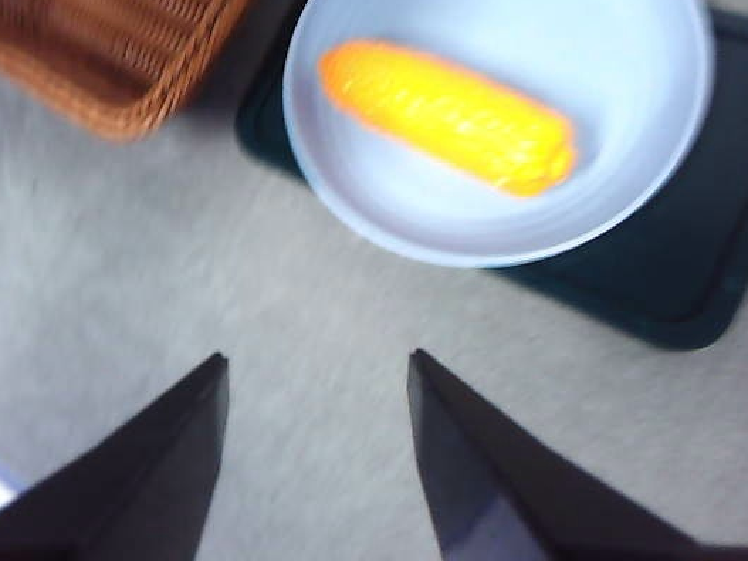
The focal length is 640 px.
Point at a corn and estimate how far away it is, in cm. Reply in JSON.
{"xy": [464, 120], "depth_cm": 30.3}
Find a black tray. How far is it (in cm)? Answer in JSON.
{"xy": [669, 273], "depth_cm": 29.5}
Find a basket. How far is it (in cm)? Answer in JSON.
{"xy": [104, 6], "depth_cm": 41.6}
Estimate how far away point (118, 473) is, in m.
0.078
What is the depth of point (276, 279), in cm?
35.3
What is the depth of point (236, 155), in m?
0.376
